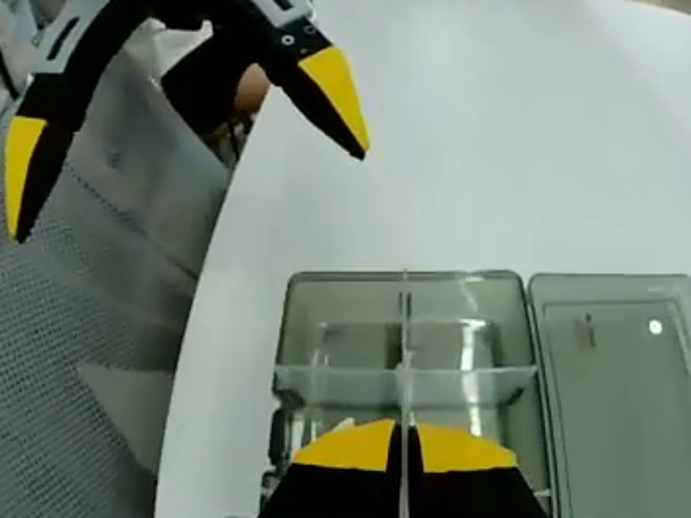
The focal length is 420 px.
Input: What's the camera's distance to point (630, 284)? I need it in cm. Tell me briefly.
Output: Roughly 19.3 centimeters.
Input: Depth comparison between point (467, 465) and point (542, 99): which is farther? Tell me briefly.
Output: That would be point (542, 99).
Input: what depth is point (353, 463) at
I need it in cm. Tell me briefly.
Output: About 8.6 centimeters from the camera.
Input: How far off is point (81, 146) from whoever took this picture? I need it in cm. Tell me briefly.
Output: That's 23.1 centimeters.
